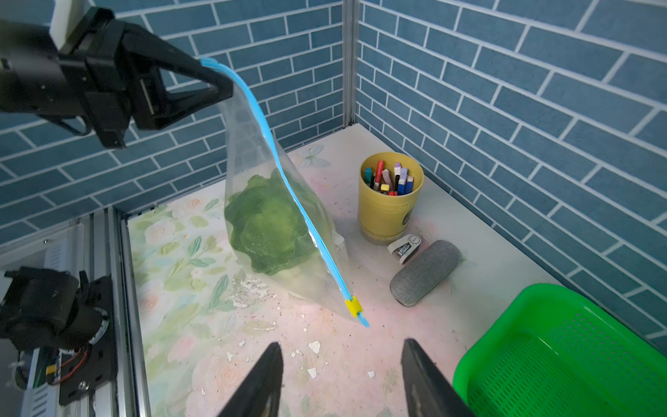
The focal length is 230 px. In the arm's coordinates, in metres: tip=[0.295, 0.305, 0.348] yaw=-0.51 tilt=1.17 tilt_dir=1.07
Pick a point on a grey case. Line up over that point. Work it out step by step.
Grey case: at (425, 272)
Where the gripper would land: (338, 409)
Error right in the image: about 0.163 m
Error up in the image: about 0.191 m
Image right, in the arm's axes = (cos(yaw), sin(yaw)) = (cos(-0.51), sin(-0.51)) = (0.873, -0.488)
Image up, in the arm's axes = (-sin(yaw), cos(yaw)) = (0.488, 0.873)
Move = error right * image right + error up * image up = 0.163 * (0.873, -0.488) + 0.191 * (0.488, 0.873) = (0.236, 0.087) m
New position = tip + move = (0.295, 0.305) + (0.236, 0.087) = (0.531, 0.392) m
Distance to move = sqrt(0.236^2 + 0.087^2) = 0.252 m
Lined up to begin with (within 0.02 m)? 0.252 >= 0.02, so no
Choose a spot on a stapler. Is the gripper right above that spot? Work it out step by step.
Stapler: at (404, 247)
Where the gripper would land: (338, 409)
Error right in the image: about 0.136 m
Error up in the image: about 0.253 m
Image right, in the arm's axes = (cos(yaw), sin(yaw)) = (cos(-0.51), sin(-0.51)) = (0.873, -0.488)
Image up, in the arm's axes = (-sin(yaw), cos(yaw)) = (0.488, 0.873)
Move = error right * image right + error up * image up = 0.136 * (0.873, -0.488) + 0.253 * (0.488, 0.873) = (0.242, 0.155) m
New position = tip + move = (0.295, 0.305) + (0.242, 0.155) = (0.537, 0.460) m
Distance to move = sqrt(0.242^2 + 0.155^2) = 0.287 m
Lined up (within 0.02 m)? 0.287 >= 0.02, so no
